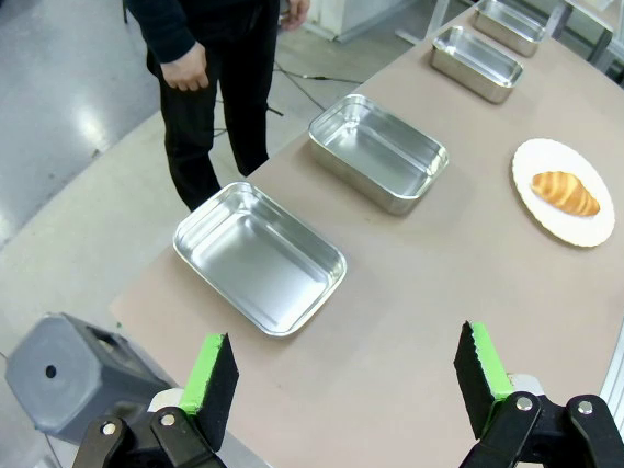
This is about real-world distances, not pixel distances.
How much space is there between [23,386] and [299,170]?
881mm

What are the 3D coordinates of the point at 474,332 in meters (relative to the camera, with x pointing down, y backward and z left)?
(0.034, -0.128, -0.056)

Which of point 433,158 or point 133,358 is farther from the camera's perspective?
point 133,358

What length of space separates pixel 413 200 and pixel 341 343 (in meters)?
0.206

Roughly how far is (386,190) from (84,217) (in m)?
1.505

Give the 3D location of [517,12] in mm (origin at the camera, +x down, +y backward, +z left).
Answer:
(-581, -833, -536)

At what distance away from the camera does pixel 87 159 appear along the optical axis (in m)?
1.680

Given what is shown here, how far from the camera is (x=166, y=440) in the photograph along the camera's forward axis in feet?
0.283

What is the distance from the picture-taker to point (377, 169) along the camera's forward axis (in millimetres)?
593

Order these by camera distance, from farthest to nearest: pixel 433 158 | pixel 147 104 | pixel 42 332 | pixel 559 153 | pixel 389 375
pixel 147 104, pixel 42 332, pixel 559 153, pixel 433 158, pixel 389 375

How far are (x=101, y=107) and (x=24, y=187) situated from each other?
586 mm

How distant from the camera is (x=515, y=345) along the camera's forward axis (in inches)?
18.38

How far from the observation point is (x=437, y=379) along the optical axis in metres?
0.443

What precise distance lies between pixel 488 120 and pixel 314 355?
0.530m

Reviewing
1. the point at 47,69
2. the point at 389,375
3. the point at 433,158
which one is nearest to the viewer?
the point at 389,375

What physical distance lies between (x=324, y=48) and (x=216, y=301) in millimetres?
2016

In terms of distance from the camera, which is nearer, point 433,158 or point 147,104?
point 433,158

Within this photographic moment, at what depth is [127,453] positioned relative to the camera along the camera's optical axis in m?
0.086

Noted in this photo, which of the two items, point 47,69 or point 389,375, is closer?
point 389,375

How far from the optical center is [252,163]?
1.479 m

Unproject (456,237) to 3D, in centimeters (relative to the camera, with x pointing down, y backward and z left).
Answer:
(0.5, -54.3, -20.6)

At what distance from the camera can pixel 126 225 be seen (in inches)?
60.76

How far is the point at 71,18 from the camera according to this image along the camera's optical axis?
7.530 feet
